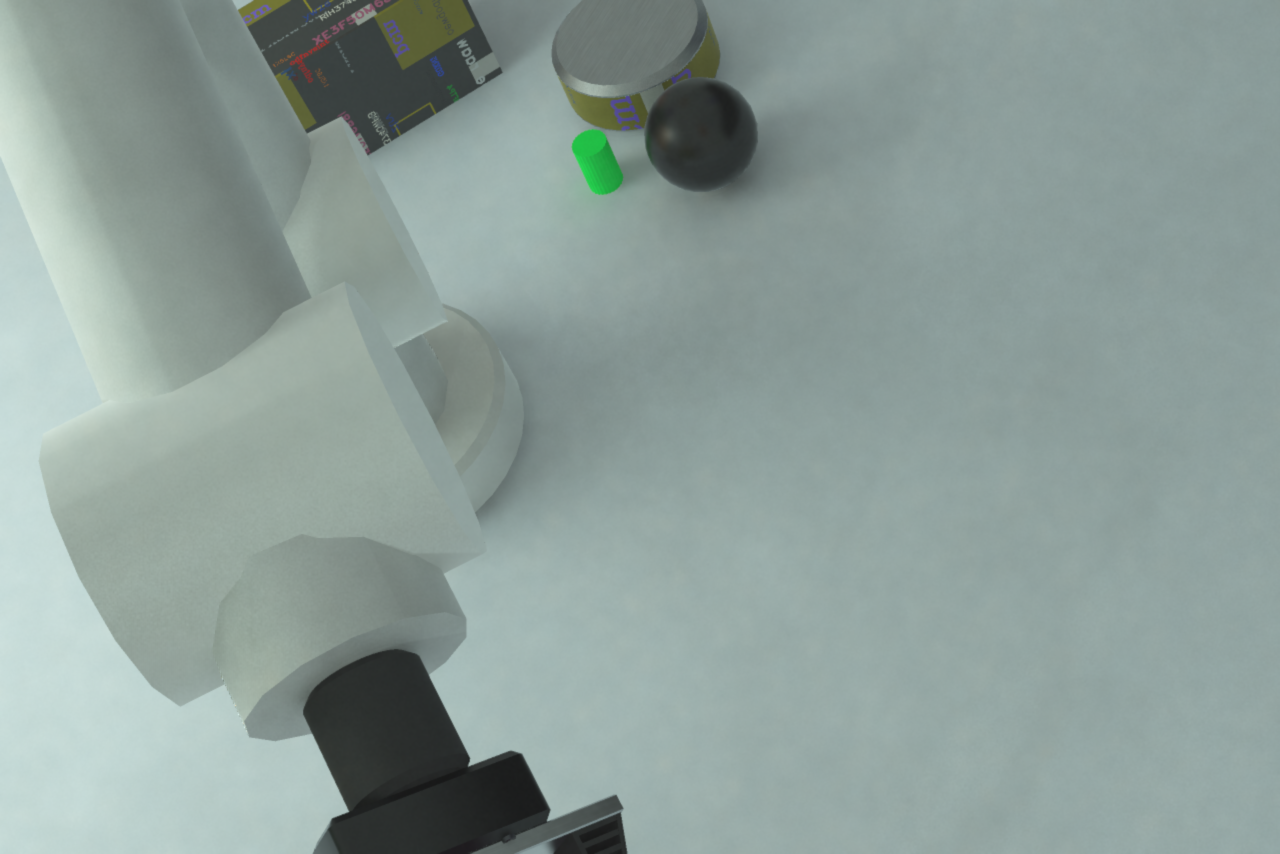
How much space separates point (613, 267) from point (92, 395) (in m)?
0.287

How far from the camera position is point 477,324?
1.027m

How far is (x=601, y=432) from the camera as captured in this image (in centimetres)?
101.0

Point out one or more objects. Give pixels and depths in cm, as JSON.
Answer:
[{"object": "can", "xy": [630, 56], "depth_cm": 109.7}, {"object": "box", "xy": [371, 60], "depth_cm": 112.2}]

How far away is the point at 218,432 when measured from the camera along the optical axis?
648mm

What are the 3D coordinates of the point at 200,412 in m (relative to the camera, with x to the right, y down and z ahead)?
(-0.135, -0.004, 0.655)

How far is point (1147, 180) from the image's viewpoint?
1.001 meters

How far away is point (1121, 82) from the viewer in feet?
3.411

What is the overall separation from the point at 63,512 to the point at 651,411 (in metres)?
0.404

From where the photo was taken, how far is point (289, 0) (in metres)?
1.132

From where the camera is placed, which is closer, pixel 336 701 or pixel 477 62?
pixel 336 701

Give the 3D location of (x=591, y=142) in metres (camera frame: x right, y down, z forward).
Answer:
(-0.025, -0.144, 1.078)

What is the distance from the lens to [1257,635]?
85.6 cm

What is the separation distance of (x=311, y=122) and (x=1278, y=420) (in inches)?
20.58

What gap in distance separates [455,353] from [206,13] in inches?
8.97

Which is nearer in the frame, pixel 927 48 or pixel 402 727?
pixel 402 727

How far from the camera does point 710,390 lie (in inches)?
39.57

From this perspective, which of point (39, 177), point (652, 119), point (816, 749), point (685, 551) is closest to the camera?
point (39, 177)
